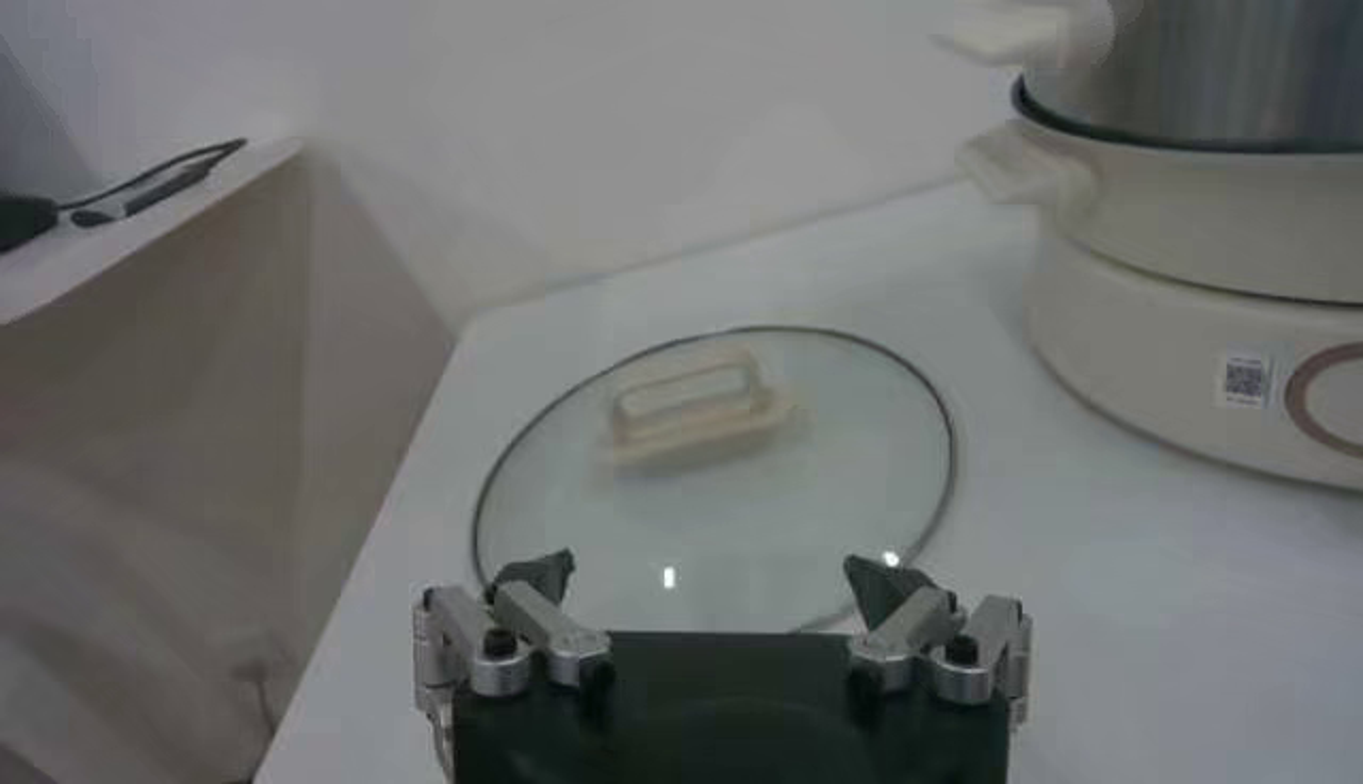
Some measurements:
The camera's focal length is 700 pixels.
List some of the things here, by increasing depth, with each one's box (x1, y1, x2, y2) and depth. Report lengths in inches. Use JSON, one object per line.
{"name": "white electric cooker", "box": [941, 0, 1363, 488], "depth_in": 9.9}
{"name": "glass pot lid", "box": [473, 326, 956, 633], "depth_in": 15.7}
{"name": "black electronic device", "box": [0, 194, 60, 254], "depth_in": 17.5}
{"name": "black electronic device", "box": [60, 138, 247, 228], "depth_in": 18.3}

